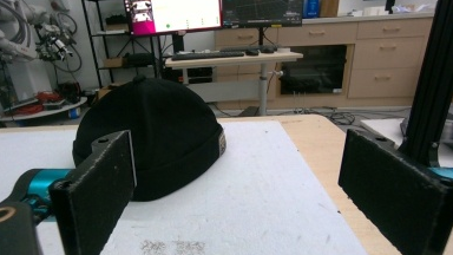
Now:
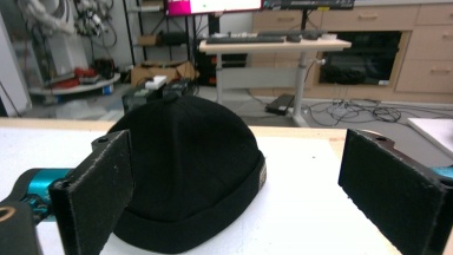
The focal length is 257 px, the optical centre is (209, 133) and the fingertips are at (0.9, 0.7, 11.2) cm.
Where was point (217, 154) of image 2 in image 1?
[182, 123]
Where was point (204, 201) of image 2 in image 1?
[172, 155]
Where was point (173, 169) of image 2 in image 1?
[144, 131]
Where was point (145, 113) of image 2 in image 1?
[118, 92]
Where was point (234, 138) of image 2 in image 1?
[195, 112]
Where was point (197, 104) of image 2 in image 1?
[163, 83]
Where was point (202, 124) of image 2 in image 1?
[167, 98]
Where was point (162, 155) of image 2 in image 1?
[134, 122]
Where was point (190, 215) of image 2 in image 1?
[161, 165]
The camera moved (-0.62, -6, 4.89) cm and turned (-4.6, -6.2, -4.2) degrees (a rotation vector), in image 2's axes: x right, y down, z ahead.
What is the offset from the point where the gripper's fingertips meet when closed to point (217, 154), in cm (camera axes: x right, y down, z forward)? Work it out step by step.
Same point in image 1: (182, 123)
Lens distortion: small
Corrected for the turn = (182, 123) rotated by (4.6, 6.2, 4.2) degrees = (211, 101)
Shift in y = 101 − 154 = -53 px
Pixels from centre = 101 − 133 = -32 px
Depth = (focal length × move down − pixels from centre × move ahead) / shift = (257 × (-6) − (-32) × 4.89) / (-53) = (-1542 − (-156.48)) / (-53) = -1385.52 / (-53) = 26.1 cm
Right of the camera = (x − centre x) × depth / focal length = (217 − 209) × 26.1 / 257 = 0.8 cm
Down from the camera = (y − centre y) × depth / focal length = (154 − 133) × 26.1 / 257 = 2.1 cm
Offset = (right, down, depth) − fingertips = (0.8, 2.1, 26.1) − (0.9, 0.7, 11.2) = (-0.1, 1.4, 14.9) cm
Between the fingers? no
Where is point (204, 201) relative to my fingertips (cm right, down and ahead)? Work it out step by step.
Same point in image 1: (172, 155)
Lens distortion: small
Corrected for the turn = (172, 155) rotated by (4.6, 6.2, 4.2) degrees = (199, 132)
Shift in y = 132 − 201 = -69 px
Pixels from centre = 132 − 133 = -1 px
Depth = (focal length × move down − pixels from centre × move ahead) / shift = (257 × (-6) − (-1) × 4.89) / (-69) = (-1542 − (-4.89)) / (-69) = -1537.11 / (-69) = 22.3 cm
Right of the camera = (x − centre x) × depth / focal length = (204 − 209) × 22.3 / 257 = -0.4 cm
Down from the camera = (y − centre y) × depth / focal length = (201 − 133) × 22.3 / 257 = 5.9 cm
Offset = (right, down, depth) − fingertips = (-0.4, 5.9, 22.3) − (0.9, 0.7, 11.2) = (-1.3, 5.2, 11.1) cm
Between the fingers? no
